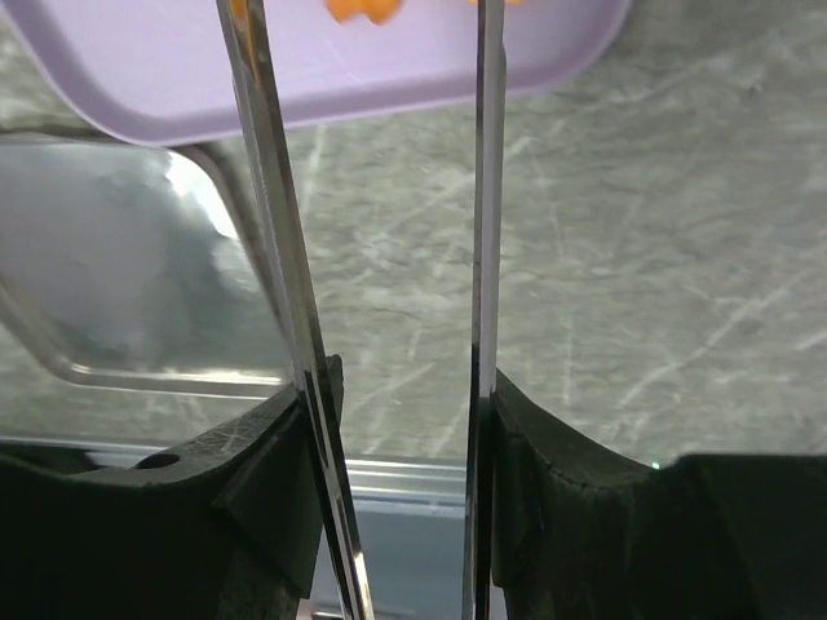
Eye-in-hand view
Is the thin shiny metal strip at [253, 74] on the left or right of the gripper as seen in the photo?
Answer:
Left
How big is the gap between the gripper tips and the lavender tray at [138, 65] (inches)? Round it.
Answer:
7 in
